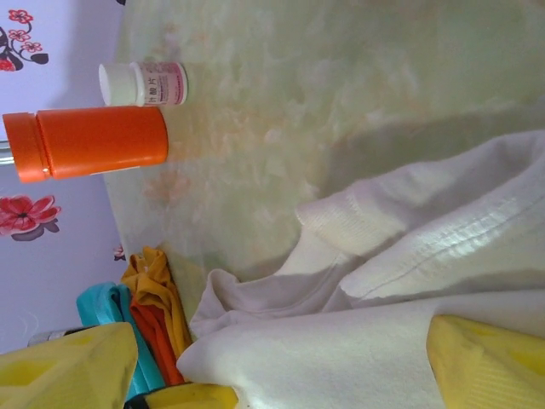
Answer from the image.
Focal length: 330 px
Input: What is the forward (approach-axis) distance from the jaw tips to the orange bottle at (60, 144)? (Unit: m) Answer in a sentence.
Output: Projected onto the approach axis, the distance from the fingertips to the orange bottle at (60, 144) comes to 0.164 metres.
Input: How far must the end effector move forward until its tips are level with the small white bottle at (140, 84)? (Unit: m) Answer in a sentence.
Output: Ignoring sideways offset, the small white bottle at (140, 84) is ahead of the fingertips along the tool axis by 0.153 metres.
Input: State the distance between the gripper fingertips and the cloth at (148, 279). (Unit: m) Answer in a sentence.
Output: The distance separating the cloth at (148, 279) from the fingertips is 0.310 metres.
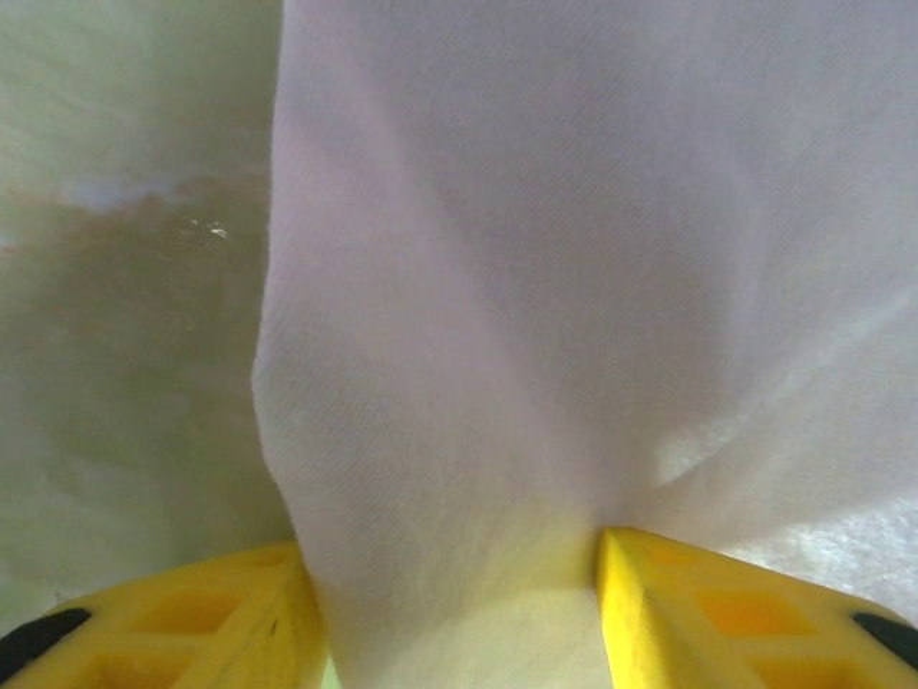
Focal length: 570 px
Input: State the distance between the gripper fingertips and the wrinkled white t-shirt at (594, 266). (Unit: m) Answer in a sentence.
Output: The distance separating the wrinkled white t-shirt from the fingertips is 0.049 metres.
